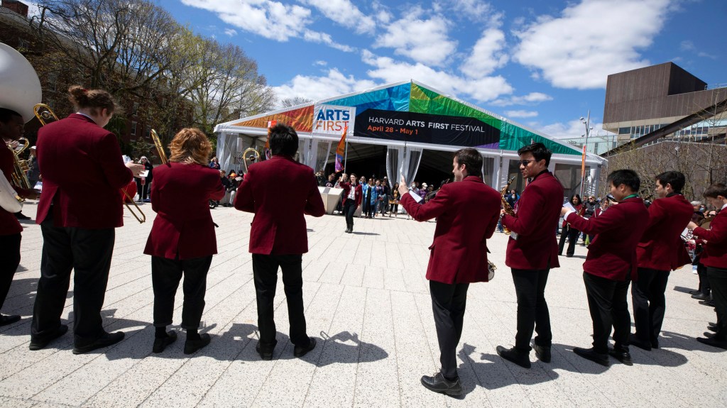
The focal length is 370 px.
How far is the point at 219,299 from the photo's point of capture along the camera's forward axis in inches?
162

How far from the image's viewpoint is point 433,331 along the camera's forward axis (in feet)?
12.2

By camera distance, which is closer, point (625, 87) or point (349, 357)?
point (349, 357)

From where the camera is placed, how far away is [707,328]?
4609mm

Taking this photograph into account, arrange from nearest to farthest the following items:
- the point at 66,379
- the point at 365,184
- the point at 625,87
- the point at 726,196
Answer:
the point at 66,379, the point at 726,196, the point at 365,184, the point at 625,87

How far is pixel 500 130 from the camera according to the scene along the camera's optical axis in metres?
18.2

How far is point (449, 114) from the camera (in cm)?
1825

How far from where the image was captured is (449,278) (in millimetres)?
2547

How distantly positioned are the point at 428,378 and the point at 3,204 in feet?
10.5

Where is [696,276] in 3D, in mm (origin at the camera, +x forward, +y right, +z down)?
(8711, 7805, 1699)

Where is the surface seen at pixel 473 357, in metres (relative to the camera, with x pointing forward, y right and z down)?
(3.25, 0.97, 1.34)

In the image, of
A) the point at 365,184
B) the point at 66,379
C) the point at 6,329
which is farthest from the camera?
the point at 365,184

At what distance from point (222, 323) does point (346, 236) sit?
6481 millimetres

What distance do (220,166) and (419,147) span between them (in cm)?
950

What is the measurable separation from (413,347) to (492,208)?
4.87ft

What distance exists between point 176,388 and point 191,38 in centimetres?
3068

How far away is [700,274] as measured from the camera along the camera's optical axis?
652 centimetres

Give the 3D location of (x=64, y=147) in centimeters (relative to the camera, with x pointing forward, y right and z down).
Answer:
(256, -206, -39)

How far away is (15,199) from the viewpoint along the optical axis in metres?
2.63

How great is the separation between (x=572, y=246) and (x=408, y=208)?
29.9 ft

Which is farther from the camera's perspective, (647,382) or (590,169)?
(590,169)

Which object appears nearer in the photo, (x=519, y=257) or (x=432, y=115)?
(x=519, y=257)

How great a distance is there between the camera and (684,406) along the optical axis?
2.69 m
